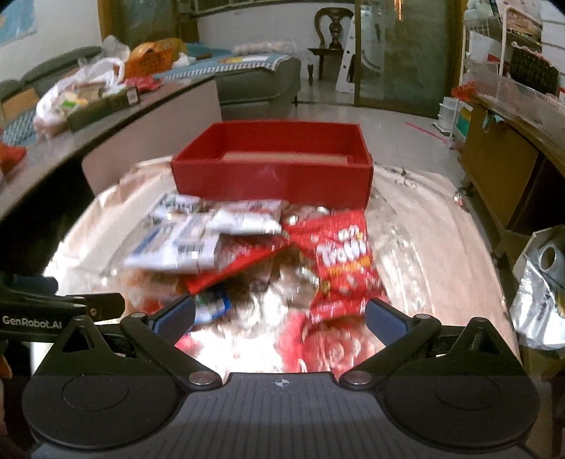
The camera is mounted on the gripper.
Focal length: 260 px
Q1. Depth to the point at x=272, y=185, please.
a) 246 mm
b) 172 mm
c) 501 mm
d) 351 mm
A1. d

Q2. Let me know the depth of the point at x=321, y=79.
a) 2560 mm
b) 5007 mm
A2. a

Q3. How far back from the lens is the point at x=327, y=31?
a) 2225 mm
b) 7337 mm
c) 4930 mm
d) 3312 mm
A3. a

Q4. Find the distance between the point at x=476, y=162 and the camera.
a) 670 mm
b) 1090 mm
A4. a

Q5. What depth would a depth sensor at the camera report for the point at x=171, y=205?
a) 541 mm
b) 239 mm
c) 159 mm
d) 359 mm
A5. d

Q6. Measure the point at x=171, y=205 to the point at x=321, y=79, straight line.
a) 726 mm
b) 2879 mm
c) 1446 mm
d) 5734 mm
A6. b

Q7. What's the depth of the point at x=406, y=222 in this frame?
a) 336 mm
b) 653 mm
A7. a

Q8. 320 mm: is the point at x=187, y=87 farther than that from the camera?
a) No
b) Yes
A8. b

